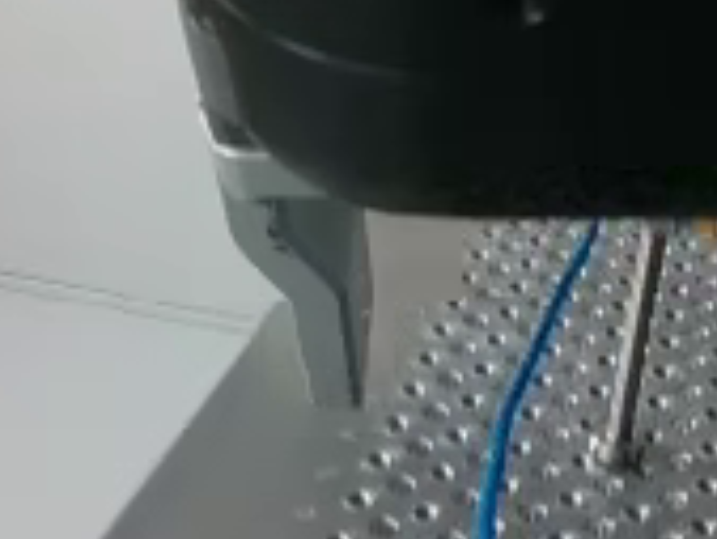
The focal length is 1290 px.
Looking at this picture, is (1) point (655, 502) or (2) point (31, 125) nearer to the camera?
(1) point (655, 502)

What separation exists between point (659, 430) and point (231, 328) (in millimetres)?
1346

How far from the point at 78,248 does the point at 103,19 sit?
13.08 inches

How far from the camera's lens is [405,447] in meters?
0.404

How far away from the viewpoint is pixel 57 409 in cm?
159.1

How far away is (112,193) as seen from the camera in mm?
1675

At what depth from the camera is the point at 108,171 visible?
1658 millimetres

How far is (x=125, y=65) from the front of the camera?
1573 mm

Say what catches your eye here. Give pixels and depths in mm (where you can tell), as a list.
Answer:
- thin blue cable (494, 502)
- slim metal post (630, 350): 384 mm

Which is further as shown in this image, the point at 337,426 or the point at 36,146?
the point at 36,146

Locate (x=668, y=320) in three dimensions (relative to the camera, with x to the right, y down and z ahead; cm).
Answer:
(11.7, 1.9, 47.7)

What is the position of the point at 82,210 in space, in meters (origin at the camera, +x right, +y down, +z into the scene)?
(-0.351, -0.076, 1.702)

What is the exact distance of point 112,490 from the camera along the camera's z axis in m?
1.475

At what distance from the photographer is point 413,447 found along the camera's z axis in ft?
1.338

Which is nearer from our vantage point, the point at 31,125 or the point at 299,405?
the point at 299,405

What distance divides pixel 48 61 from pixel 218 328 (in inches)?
15.83

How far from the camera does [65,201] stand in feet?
5.584

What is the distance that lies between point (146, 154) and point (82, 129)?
84 millimetres
